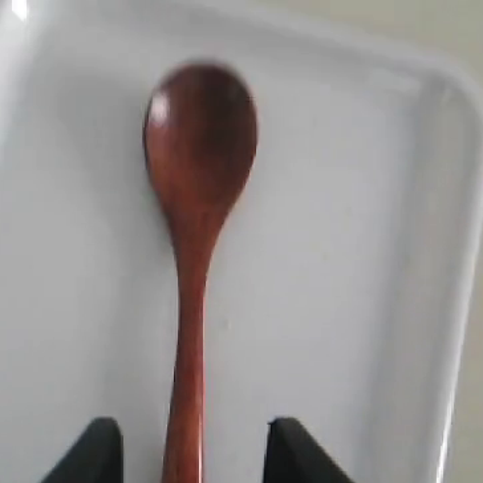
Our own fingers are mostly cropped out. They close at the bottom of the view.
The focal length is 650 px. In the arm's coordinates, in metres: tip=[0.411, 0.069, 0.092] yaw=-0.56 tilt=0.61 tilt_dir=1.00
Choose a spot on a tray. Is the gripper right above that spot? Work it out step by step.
Tray: at (24, 325)
Where the gripper would land: (189, 461)
Error right in the image: about -0.060 m
Error up in the image: about 0.046 m
Image right, in the arm's axes = (cos(yaw), sin(yaw)) = (cos(-0.56), sin(-0.56)) = (0.847, -0.531)
Image up, in the arm's axes = (-sin(yaw), cos(yaw)) = (0.531, 0.847)
Move = error right * image right + error up * image up = -0.060 * (0.847, -0.531) + 0.046 * (0.531, 0.847) = (-0.026, 0.071) m
Target = tip + move = (0.411, 0.069) + (-0.026, 0.071) = (0.385, 0.140) m
Distance to move = sqrt((-0.026)^2 + 0.071^2) = 0.076 m
Lined up (within 0.02 m)? 0.076 >= 0.02, so no
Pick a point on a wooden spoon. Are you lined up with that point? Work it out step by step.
Wooden spoon: at (201, 113)
Where the gripper would land: (189, 461)
Error right in the image: about 0.003 m
Error up in the image: about 0.122 m
Image right, in the arm's axes = (cos(yaw), sin(yaw)) = (cos(-0.56), sin(-0.56)) = (0.847, -0.531)
Image up, in the arm's axes = (-sin(yaw), cos(yaw)) = (0.531, 0.847)
Move = error right * image right + error up * image up = 0.003 * (0.847, -0.531) + 0.122 * (0.531, 0.847) = (0.067, 0.102) m
Target = tip + move = (0.411, 0.069) + (0.067, 0.102) = (0.478, 0.171) m
Distance to move = sqrt(0.067^2 + 0.102^2) = 0.122 m
Lined up (within 0.02 m)? 0.122 >= 0.02, so no
